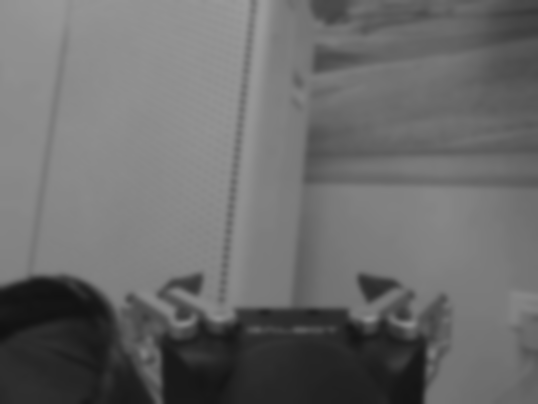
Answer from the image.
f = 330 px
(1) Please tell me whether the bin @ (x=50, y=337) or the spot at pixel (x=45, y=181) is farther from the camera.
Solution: It's the spot at pixel (x=45, y=181).
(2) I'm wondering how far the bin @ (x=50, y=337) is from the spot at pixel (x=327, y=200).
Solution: I get 79.3 cm.
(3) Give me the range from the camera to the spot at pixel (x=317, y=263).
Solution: Estimated at 101.4 cm.
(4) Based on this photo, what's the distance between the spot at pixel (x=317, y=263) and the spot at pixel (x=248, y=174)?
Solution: roughly 54.5 cm
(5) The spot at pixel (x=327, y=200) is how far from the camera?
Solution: About 102.0 cm from the camera.
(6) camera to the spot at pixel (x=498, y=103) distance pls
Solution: 84.4 cm, roughly.
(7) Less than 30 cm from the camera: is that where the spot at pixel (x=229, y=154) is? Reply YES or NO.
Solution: NO
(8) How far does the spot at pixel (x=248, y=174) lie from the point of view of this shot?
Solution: It's about 55.7 cm away.
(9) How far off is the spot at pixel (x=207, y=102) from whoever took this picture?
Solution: Roughly 58.7 cm from the viewpoint.
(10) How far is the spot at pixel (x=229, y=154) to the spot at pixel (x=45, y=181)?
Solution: Around 57.7 cm, point to point.
